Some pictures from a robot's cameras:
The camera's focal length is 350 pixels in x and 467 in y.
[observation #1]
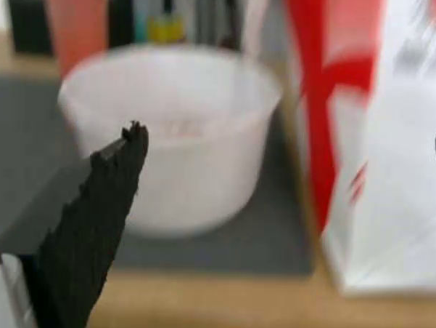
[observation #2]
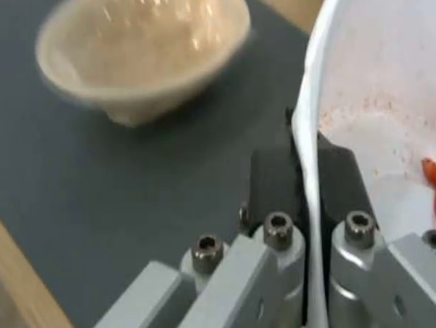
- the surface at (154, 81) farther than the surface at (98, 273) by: 91 millimeters
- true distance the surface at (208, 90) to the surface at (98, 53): 122 millimeters
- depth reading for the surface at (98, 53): 385 millimeters
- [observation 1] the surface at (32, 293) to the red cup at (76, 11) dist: 456 millimeters
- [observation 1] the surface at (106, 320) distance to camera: 312 millimeters
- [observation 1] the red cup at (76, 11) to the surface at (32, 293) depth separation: 398 millimeters
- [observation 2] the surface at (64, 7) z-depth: 375 millimeters
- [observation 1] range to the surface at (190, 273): 336 millimeters
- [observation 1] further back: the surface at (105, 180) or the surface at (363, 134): The surface at (363, 134)
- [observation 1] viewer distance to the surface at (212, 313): 305 millimeters
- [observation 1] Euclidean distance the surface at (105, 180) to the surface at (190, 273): 246 millimeters
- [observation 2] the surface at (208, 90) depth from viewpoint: 425 millimeters
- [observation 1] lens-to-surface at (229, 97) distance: 485 millimeters
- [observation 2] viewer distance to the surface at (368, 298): 85 millimeters
